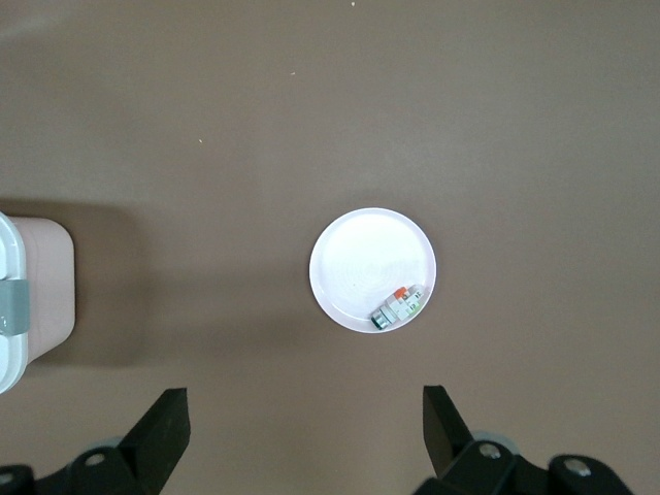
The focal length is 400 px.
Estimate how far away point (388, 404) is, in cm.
61.8
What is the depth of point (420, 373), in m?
0.612
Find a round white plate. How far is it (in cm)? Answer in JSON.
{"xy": [372, 252], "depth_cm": 59.2}
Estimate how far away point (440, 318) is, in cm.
60.2
